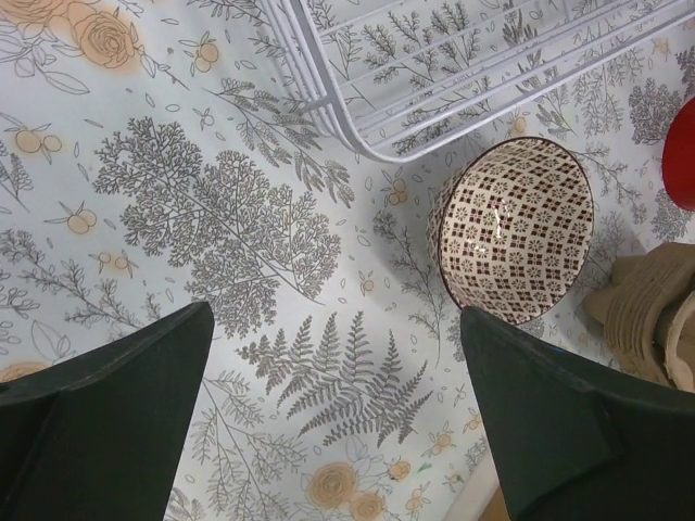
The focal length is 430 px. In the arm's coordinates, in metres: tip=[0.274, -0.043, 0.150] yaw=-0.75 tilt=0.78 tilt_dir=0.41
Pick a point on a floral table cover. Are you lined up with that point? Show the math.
Floral table cover: pixel (167, 178)
Going straight down, the gripper lands at: (261, 257)
Offset right in the image ≈ -0.053 m
Offset up in the image ≈ 0.049 m
Image right, in the arm's axes = (cos(yaw), sin(yaw)) = (cos(-0.75), sin(-0.75)) = (0.732, -0.682)
Image up, in the arm's axes = (-sin(yaw), cos(yaw)) = (0.682, 0.732)
Move = offset right × image right + offset up × image up = -0.053 × (0.732, -0.682) + 0.049 × (0.682, 0.732) = (-0.005, 0.072) m
Target = tip + move = (0.274, -0.043) + (-0.005, 0.072) = (0.269, 0.029) m
Length of the move = √((-0.005)² + 0.072²) = 0.072 m
Lined up (within 0.02 m)? 0.072 ≥ 0.02, so no
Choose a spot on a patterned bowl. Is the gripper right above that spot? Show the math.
Patterned bowl: pixel (510, 221)
Going straight down, the gripper lands at: (261, 257)
Offset right in the image ≈ 0.178 m
Offset up in the image ≈ 0.019 m
Image right, in the arm's axes = (cos(yaw), sin(yaw)) = (cos(-0.75), sin(-0.75)) = (0.732, -0.682)
Image up, in the arm's axes = (-sin(yaw), cos(yaw)) = (0.682, 0.732)
Move = offset right × image right + offset up × image up = 0.178 × (0.732, -0.682) + 0.019 × (0.682, 0.732) = (0.143, -0.107) m
Target = tip + move = (0.274, -0.043) + (0.143, -0.107) = (0.417, -0.150) m
Length of the move = √(0.143² + (-0.107)²) = 0.179 m
Lined up (within 0.02 m)? 0.179 ≥ 0.02, so no
